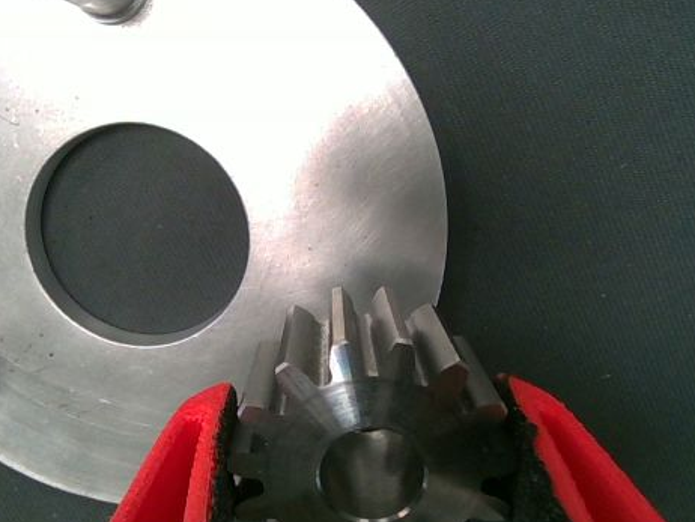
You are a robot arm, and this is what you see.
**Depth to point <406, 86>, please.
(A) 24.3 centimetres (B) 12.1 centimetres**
B

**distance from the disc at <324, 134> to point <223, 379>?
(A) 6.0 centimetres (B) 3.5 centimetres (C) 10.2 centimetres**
A

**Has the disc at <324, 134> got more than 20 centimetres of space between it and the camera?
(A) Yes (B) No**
B

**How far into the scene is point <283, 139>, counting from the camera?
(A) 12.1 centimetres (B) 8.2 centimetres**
A

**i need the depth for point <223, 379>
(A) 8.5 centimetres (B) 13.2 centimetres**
B

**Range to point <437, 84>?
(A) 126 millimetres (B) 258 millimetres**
A

